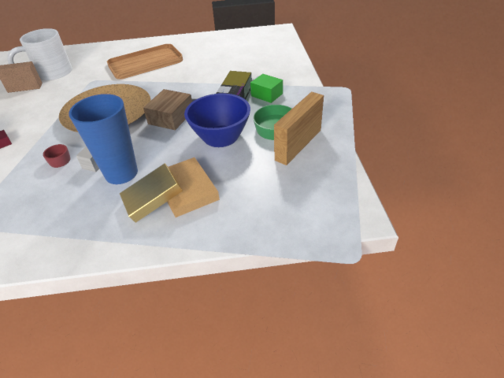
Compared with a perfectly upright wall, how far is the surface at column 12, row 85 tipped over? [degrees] 0 degrees
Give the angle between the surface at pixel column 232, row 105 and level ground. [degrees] 68 degrees
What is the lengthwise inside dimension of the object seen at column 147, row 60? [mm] 140 millimetres
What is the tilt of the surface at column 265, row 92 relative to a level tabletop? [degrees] 89 degrees
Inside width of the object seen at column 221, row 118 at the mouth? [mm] 90 millimetres
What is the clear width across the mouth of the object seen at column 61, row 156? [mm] 30 millimetres
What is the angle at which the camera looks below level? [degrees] 44 degrees
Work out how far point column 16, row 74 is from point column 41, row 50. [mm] 64 millimetres
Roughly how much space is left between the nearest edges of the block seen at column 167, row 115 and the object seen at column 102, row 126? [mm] 91 millimetres
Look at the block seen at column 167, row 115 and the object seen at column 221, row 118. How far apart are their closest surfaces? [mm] 32 millimetres
